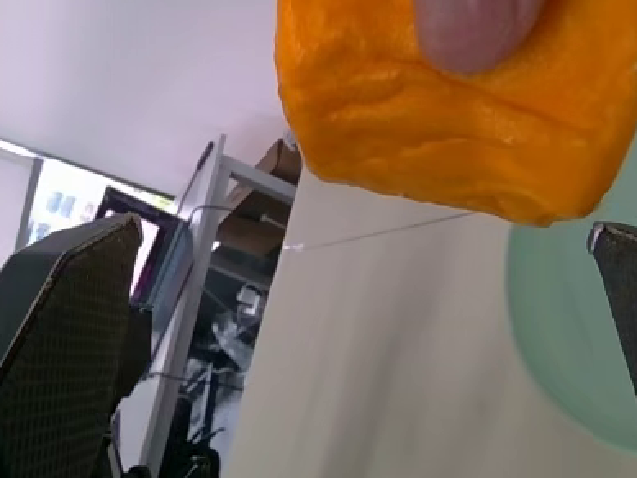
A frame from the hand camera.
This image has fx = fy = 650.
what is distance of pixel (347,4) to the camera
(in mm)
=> Approx. 98 millimetres
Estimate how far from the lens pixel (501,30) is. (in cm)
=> Approx. 8.4 centimetres
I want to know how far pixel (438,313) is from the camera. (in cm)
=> Approx. 44.7 centimetres
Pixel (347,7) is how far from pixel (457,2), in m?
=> Approx. 0.021 metres
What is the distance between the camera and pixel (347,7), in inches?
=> Approx. 3.8 inches
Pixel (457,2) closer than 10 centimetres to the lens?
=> Yes
